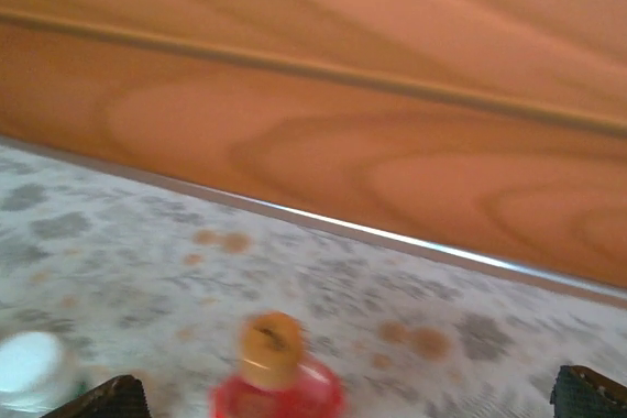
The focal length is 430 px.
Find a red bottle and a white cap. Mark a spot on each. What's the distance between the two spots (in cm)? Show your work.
Red bottle: pixel (276, 411), depth ≈ 20.3 cm
White cap: pixel (34, 371), depth ≈ 22.8 cm
Difference in the image plane ≈ 13.5 cm
Depth difference = 22.8 - 20.3 = 2.5 cm
Total distance = √(difference in the image plane² + depth difference²) = √(13.5² + 2.5²) = 13.7 cm
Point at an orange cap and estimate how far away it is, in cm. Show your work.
Position in the image: (271, 354)
Edge pixels: (272, 312), (272, 388)
Size in pixels = 388 - 312 = 76 px
Real size ≈ 3.2 cm
Distance from the camera = focal length · real size / size in pixels = 430 · 3.2 / 76 = 18.1 cm
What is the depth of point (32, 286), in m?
0.467
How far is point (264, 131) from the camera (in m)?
0.547
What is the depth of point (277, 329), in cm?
18.4
